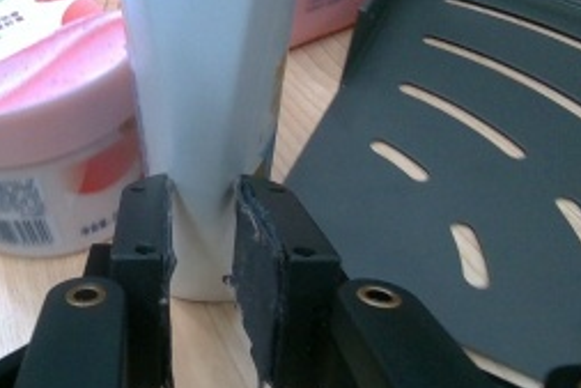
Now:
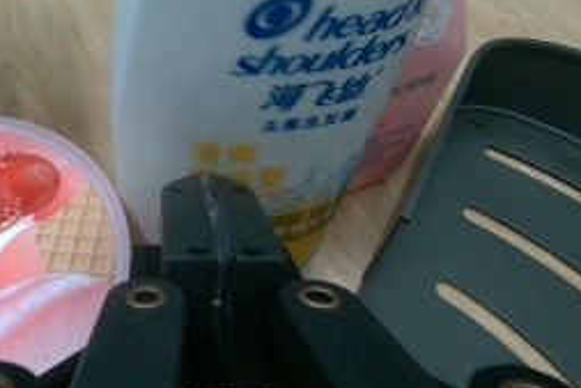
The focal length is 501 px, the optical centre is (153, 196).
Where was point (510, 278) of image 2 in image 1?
[460, 75]
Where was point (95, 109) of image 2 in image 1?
hidden
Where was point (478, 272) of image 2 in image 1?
[434, 73]
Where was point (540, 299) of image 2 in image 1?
[483, 85]
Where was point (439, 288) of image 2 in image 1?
[403, 85]
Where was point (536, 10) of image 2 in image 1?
out of view
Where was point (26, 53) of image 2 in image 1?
out of view
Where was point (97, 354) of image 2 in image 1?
on the gripper
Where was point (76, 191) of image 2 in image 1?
out of view
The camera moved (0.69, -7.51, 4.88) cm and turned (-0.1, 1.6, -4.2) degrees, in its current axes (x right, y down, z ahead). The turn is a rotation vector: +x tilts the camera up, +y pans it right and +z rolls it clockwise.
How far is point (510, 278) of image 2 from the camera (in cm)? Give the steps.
Match in image 1: (460, 75)
Lens distortion: small
Corrected for the turn = (460, 75) rotated by (0.1, -1.6, 4.2) degrees = (449, 98)
Parallax in y = 98 − 278 = -180 px
Pixels from centre = 98 − 196 = -98 px
Depth = (focal length × move down − pixels from centre × move ahead) ÷ parallax = (501 × (-7.51) − (-98) × 4.88) ÷ (-180) = (-3762.51 − (-478.24)) ÷ (-180) = -3284.27 ÷ (-180) = 18.2 cm
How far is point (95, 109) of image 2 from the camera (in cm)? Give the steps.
Match in image 1: hidden, so can't triangulate
Estimated depth ≈ 24.3 cm
